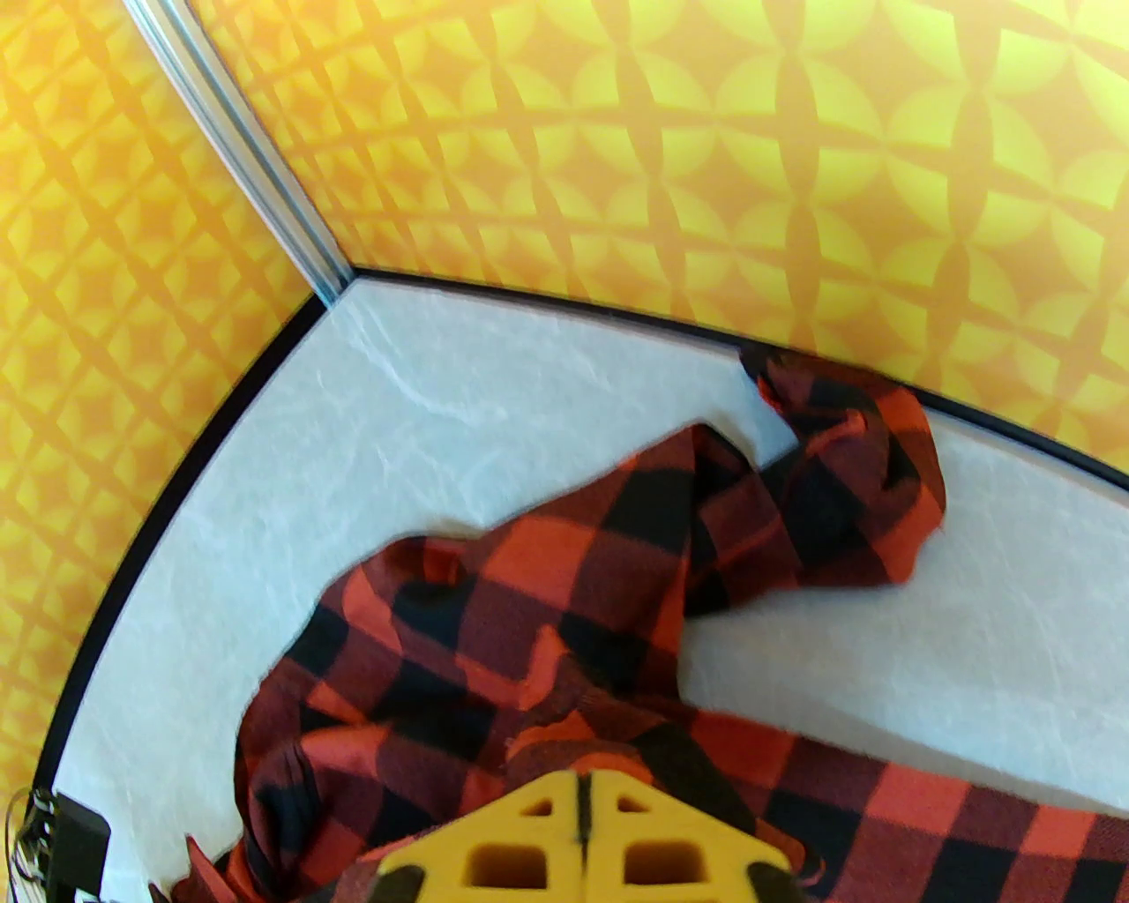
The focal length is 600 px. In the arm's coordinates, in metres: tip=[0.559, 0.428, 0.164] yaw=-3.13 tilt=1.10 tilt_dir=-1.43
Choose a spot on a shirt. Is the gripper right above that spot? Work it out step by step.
Shirt: pixel (573, 573)
Spot straight below the gripper: (657, 803)
Offset right in the image ≈ -0.026 m
Offset up in the image ≈ 0.093 m
Image right, in the arm's axes = (cos(yaw), sin(yaw)) = (cos(-3.13), sin(-3.13)) = (-1.000, -0.012)
Image up, in the arm's axes = (-sin(yaw), cos(yaw)) = (0.012, -1.000)
Move = offset right × image right + offset up × image up = -0.026 × (-1.000, -0.012) + 0.093 × (0.012, -1.000) = (0.027, -0.093) m
Target = tip + move = (0.559, 0.428) + (0.027, -0.093) = (0.586, 0.335) m
Distance to move = √(0.027² + (-0.093)²) = 0.097 m
Lined up (within 0.02 m)? 0.097 ≥ 0.02, so no
